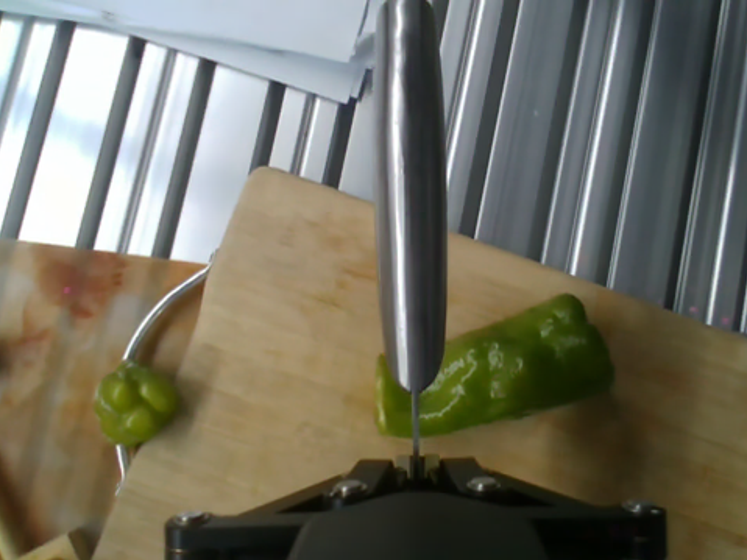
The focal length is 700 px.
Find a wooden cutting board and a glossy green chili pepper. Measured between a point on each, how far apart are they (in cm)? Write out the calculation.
Wooden cutting board: pixel (700, 439), depth ≈ 36.6 cm
Glossy green chili pepper: pixel (136, 403), depth ≈ 33.2 cm
Offset in the image plane ≈ 27.9 cm
Depth offset = 36.6 - 33.2 = 3.4 cm
Total distance = √(offset in the image plane² + depth offset²) = √(27.9² + 3.4²) = 28.1 cm
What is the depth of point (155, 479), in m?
0.348
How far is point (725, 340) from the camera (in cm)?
37.4
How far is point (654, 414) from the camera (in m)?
0.366
